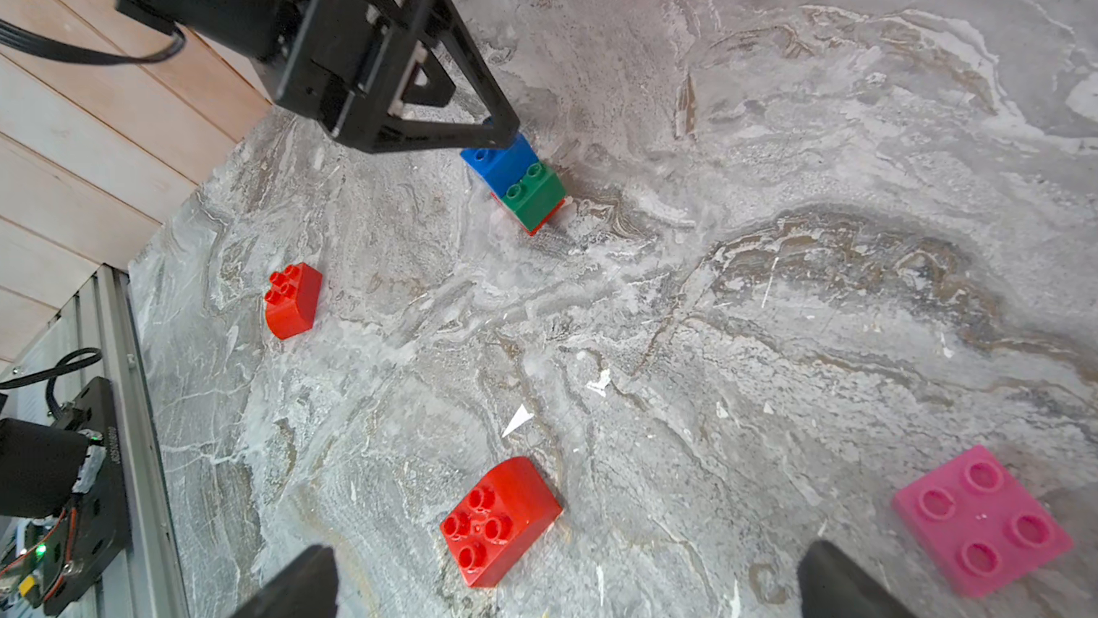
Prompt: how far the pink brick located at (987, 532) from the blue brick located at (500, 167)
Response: Approx. 9.9 in

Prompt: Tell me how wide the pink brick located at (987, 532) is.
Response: Approx. 1.3 in

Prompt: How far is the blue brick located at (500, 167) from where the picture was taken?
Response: Approx. 10.8 in

